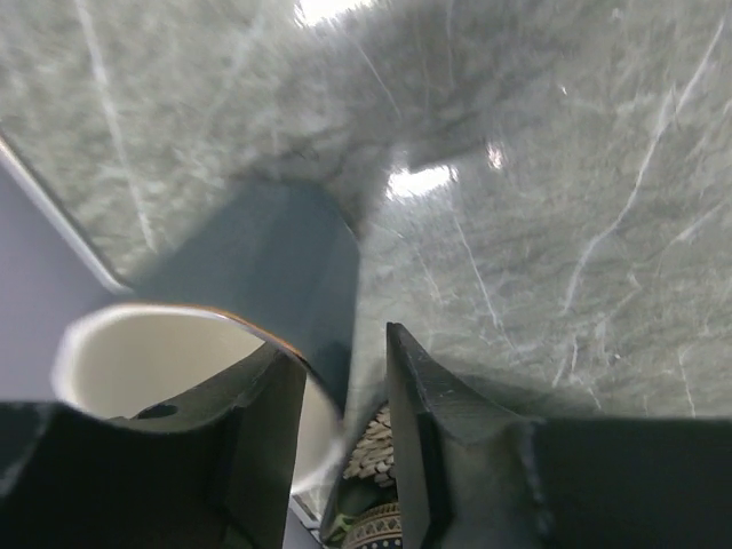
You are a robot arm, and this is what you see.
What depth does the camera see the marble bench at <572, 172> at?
roughly 187 millimeters

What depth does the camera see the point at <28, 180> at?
roughly 225 millimeters

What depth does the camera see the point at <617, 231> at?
roughly 200 millimeters

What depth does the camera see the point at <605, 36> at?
roughly 158 millimeters

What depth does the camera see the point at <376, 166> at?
roughly 197 millimeters

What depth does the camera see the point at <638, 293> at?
roughly 217 millimeters

